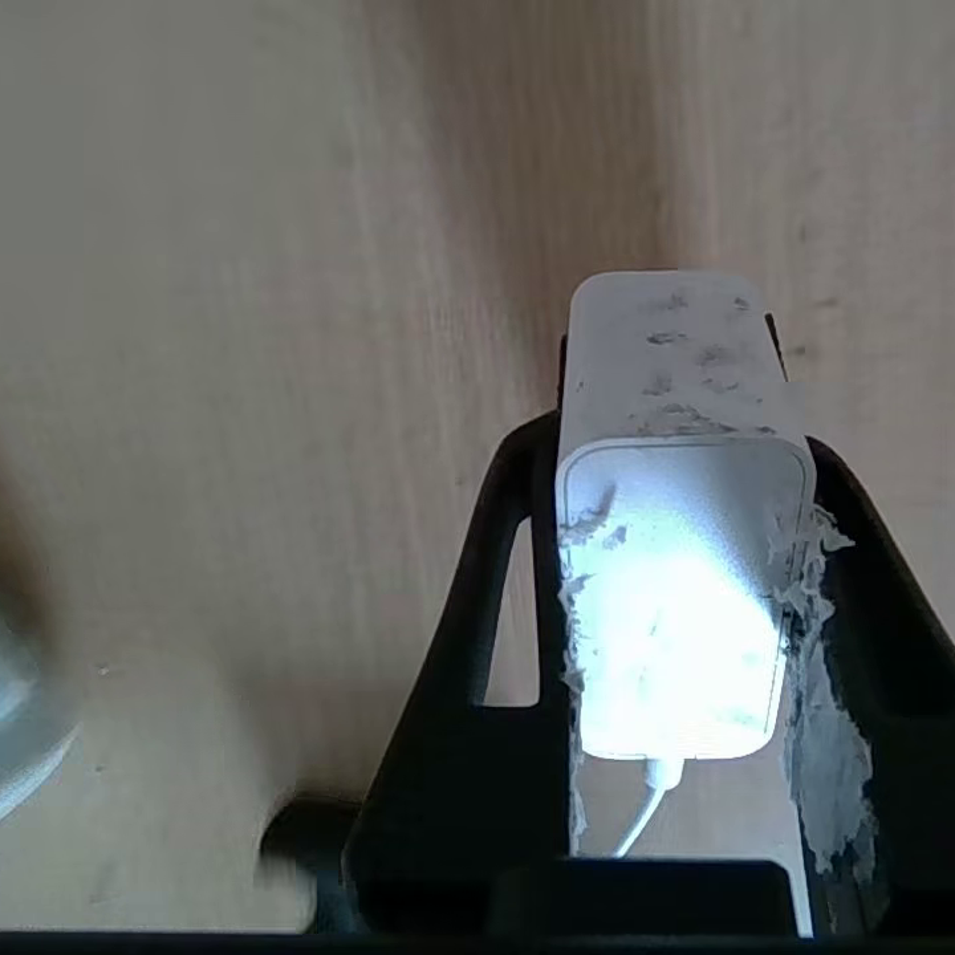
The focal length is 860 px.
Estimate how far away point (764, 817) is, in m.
0.200
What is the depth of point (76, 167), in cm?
16.8
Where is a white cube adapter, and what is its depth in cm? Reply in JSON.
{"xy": [683, 455], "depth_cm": 9.8}
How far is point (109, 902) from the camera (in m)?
0.221
